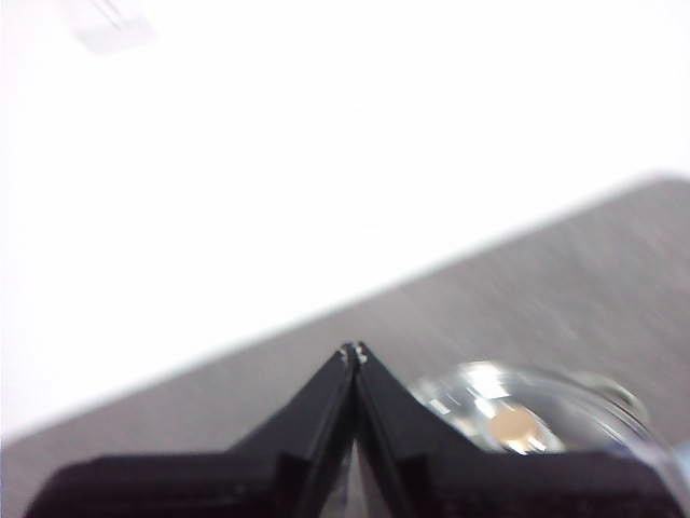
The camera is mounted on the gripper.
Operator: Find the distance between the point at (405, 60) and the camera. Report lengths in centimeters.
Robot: Depth: 77.2 cm.
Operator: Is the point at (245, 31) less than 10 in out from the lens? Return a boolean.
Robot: false
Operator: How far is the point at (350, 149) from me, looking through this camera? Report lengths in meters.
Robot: Depth: 0.790 m.
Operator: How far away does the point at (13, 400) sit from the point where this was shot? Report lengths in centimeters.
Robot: 71.0 cm, roughly.
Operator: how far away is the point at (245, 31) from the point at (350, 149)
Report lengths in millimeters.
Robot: ~229 mm
